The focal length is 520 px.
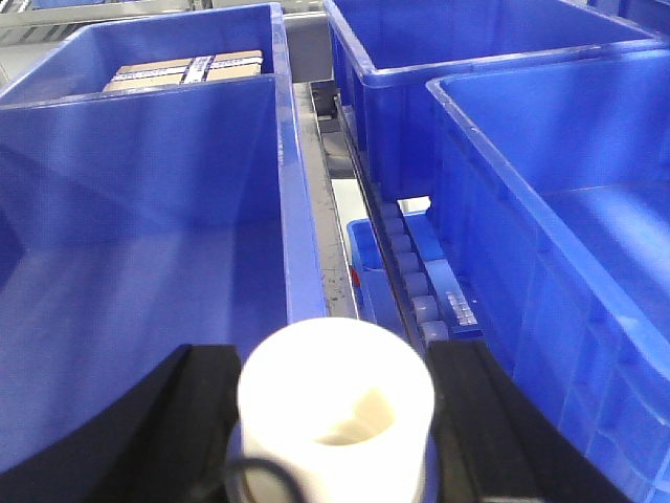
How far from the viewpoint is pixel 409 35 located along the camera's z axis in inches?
39.31

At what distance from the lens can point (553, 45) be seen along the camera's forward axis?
2.667ft

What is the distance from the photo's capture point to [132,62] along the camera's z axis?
0.94 meters

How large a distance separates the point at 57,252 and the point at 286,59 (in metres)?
0.35

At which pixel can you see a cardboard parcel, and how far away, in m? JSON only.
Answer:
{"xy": [190, 70], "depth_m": 0.884}

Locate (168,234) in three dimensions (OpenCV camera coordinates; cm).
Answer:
(-18.5, 0.8, 61.9)

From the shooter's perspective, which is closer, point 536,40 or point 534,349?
point 534,349

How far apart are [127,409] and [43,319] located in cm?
51.1

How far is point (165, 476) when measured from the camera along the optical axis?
3.06 inches

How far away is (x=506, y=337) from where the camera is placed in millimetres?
422

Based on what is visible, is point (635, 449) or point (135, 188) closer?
point (635, 449)

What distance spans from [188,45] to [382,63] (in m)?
0.37

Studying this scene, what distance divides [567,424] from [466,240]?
7.63 inches

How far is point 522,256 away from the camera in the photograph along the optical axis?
35.9 centimetres

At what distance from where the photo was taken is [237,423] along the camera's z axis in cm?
10.8

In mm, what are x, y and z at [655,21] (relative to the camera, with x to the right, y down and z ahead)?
(541, -333, 838)

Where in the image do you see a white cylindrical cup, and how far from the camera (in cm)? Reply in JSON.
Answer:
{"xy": [335, 409], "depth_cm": 9.5}

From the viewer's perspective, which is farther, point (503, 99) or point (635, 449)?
point (503, 99)

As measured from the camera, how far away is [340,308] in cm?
45.8
